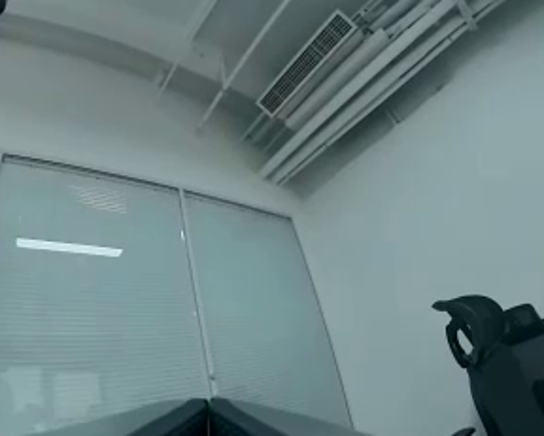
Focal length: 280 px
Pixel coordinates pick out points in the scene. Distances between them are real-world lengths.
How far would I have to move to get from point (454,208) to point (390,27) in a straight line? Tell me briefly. distance from point (454,208) to point (390,27) is roughly 1.33 meters
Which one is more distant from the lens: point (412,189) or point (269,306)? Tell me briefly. For point (412,189) versus point (269,306), the deeper object is point (412,189).
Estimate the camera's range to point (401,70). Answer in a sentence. Relative to the camera, point (401,70) sits at a depth of 2.04 meters.
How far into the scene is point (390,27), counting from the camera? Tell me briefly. The depth of point (390,27) is 1.89 meters.
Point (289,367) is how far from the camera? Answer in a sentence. The estimated depth of point (289,367) from the camera is 1.65 meters.
